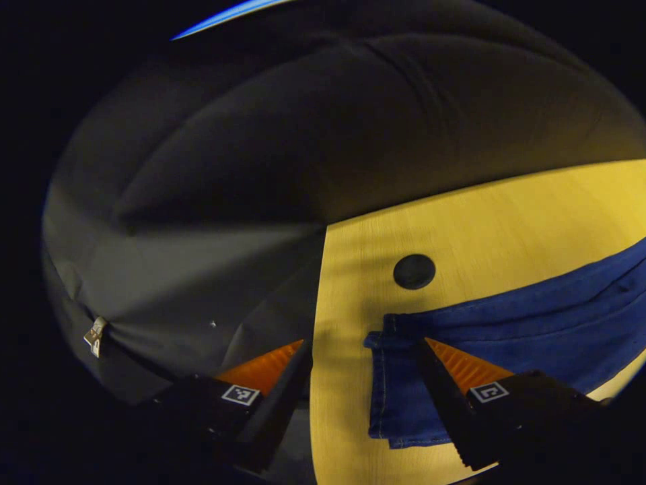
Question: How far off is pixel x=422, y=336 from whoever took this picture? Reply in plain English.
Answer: Close to 6.5 inches.

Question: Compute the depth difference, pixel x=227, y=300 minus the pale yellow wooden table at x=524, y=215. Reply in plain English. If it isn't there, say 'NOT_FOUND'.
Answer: Pixel x=227, y=300 is 6.0 inches farther back.

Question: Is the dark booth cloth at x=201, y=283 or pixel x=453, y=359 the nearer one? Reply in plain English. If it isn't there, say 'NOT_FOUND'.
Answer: pixel x=453, y=359

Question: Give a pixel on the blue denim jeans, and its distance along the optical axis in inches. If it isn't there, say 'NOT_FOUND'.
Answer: x=537, y=316, 4.2 inches

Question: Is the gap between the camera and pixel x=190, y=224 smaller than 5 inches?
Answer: no

